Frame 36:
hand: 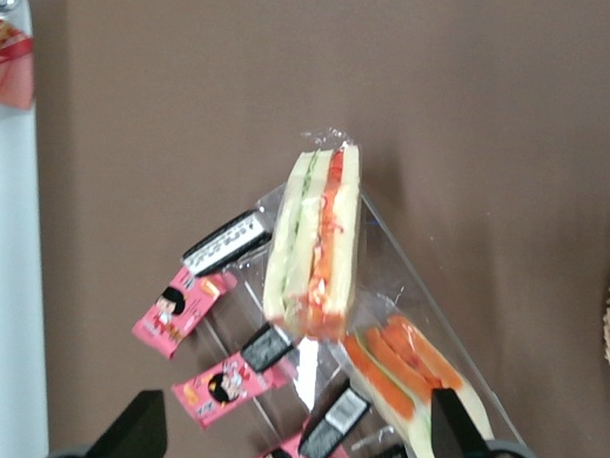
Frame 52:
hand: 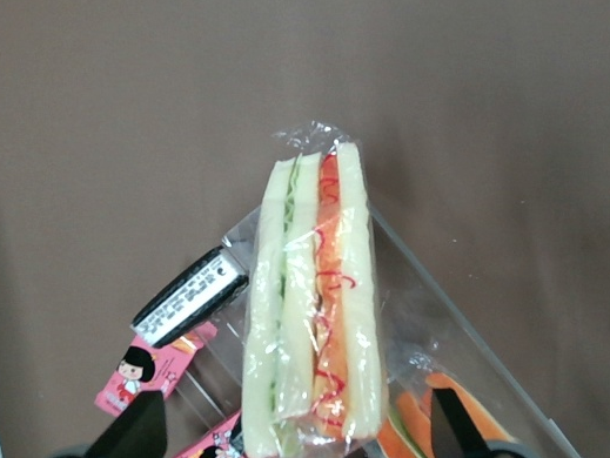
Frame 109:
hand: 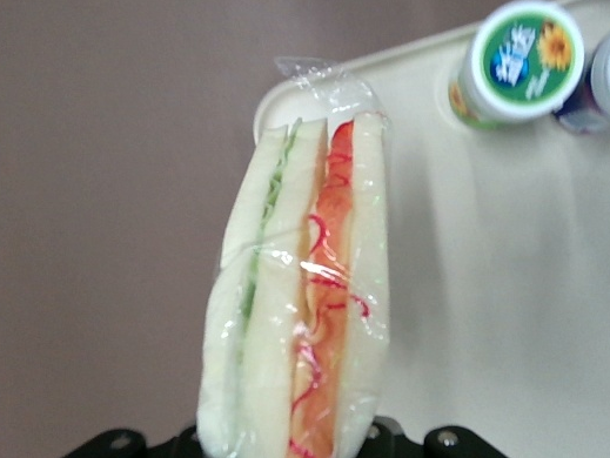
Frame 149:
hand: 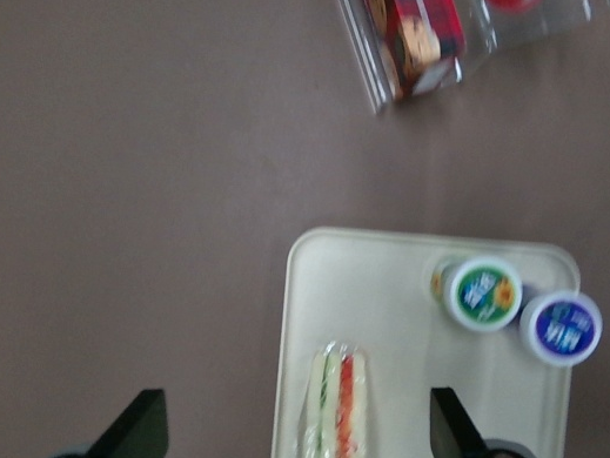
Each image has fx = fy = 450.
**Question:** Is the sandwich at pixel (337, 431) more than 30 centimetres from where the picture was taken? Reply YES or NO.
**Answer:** YES

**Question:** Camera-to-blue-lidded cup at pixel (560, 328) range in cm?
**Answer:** 32.6 centimetres

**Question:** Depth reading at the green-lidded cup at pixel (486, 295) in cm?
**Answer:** 33.1 centimetres

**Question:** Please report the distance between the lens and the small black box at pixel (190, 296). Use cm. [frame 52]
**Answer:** 27.4 centimetres

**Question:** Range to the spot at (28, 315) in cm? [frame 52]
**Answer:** 45.8 centimetres

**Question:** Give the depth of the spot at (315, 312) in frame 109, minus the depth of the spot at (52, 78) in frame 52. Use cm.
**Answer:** -32.3 centimetres

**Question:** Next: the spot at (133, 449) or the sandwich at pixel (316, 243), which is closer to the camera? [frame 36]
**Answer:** The spot at (133, 449)

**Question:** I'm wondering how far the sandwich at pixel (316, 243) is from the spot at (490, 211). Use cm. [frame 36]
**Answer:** 27.2 centimetres

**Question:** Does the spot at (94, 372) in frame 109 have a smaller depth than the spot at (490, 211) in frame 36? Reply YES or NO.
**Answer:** YES

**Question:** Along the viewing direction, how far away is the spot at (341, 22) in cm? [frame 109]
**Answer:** 30.6 centimetres

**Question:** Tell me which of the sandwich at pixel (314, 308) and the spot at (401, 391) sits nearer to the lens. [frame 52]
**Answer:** The sandwich at pixel (314, 308)

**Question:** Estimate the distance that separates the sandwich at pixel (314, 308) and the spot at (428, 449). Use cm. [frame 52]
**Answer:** 9.5 centimetres

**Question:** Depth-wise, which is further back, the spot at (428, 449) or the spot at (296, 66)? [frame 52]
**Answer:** The spot at (296, 66)

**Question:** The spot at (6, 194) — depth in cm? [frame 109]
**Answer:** 35.8 centimetres

